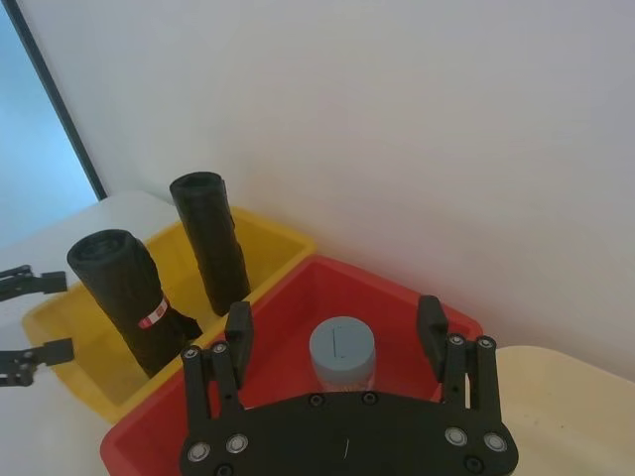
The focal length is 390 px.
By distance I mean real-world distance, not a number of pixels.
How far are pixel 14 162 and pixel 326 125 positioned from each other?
749mm

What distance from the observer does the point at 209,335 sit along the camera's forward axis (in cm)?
32.7

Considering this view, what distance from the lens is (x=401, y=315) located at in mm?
350

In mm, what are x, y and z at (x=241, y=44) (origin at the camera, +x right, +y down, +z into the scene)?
(-77, -192, 383)

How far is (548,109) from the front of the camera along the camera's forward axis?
24.2 centimetres

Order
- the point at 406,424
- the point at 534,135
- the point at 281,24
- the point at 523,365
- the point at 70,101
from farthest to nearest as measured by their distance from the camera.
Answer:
the point at 70,101
the point at 281,24
the point at 523,365
the point at 534,135
the point at 406,424

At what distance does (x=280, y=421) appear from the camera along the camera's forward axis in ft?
0.36

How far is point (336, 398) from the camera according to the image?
11.7cm

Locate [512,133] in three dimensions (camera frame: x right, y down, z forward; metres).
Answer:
(0.131, -0.071, 0.263)

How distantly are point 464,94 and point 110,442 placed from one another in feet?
1.11

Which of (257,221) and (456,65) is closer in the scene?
(456,65)

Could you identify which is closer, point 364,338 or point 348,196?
point 364,338

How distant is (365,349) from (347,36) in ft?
0.80

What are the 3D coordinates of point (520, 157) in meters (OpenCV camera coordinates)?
(0.139, -0.056, 0.267)

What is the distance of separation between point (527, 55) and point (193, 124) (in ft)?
1.32

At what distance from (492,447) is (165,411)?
25.7 cm

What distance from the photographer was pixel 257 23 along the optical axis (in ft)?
1.17

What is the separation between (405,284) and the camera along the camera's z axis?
409mm

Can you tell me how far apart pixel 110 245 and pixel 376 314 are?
0.23 metres

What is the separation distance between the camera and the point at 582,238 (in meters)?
0.27

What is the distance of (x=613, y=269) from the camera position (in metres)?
0.26

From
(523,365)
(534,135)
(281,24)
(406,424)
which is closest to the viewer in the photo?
(406,424)
